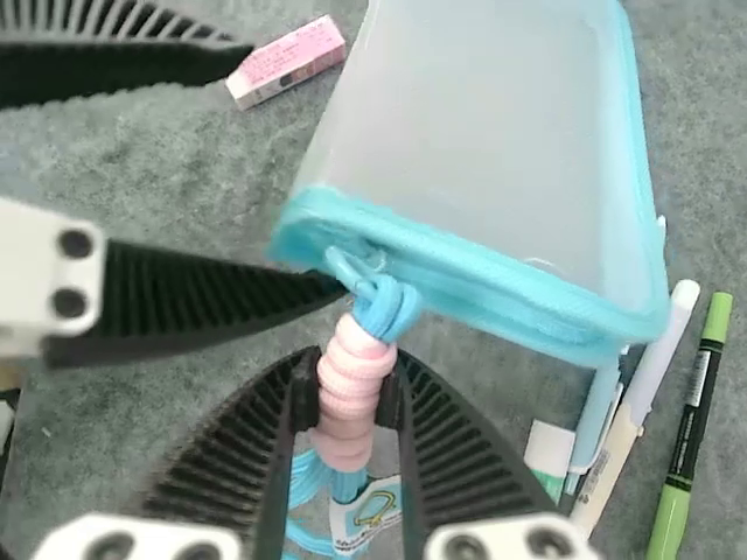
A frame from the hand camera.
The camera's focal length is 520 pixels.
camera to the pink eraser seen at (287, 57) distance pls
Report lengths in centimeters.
25.4 centimeters
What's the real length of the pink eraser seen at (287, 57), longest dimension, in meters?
0.061 meters
